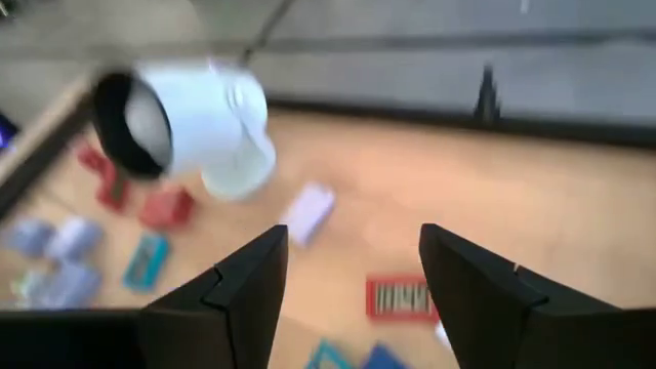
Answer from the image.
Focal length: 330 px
[request] How much is the distance from the spot at pixel (118, 128) to the spot at pixel (211, 83)?
[a] 0.052 metres
[b] 0.110 metres
[reply] b
[request] Work out how far the red clip @ (402, 297) is from the spot at pixel (169, 261).
[a] 0.277 metres
[b] 0.174 metres
[c] 0.441 metres
[reply] a
[request] the depth at the spot at pixel (394, 338)?
[a] 0.786 metres
[b] 0.277 metres
[c] 0.467 metres
[d] 1.324 metres
[reply] b
[request] Estimate depth: the red clip @ (402, 297).
[a] 0.443 metres
[b] 0.287 metres
[reply] b
[request] Tell me the distance from the viewpoint to the spot at pixel (538, 196).
[a] 0.303 metres
[b] 0.196 metres
[reply] a
[request] Pick the nearer of the spot at pixel (644, 148) and the spot at pixel (118, 128).
[a] the spot at pixel (118, 128)
[b] the spot at pixel (644, 148)
[reply] b
[request] Give the depth of the spot at pixel (169, 261) relative to the camera.
[a] 0.398 metres
[b] 0.766 metres
[c] 0.206 metres
[reply] a
[request] For the spot at pixel (211, 83) and the spot at pixel (432, 50), which is farther from the camera?
[a] the spot at pixel (211, 83)
[b] the spot at pixel (432, 50)
[reply] b
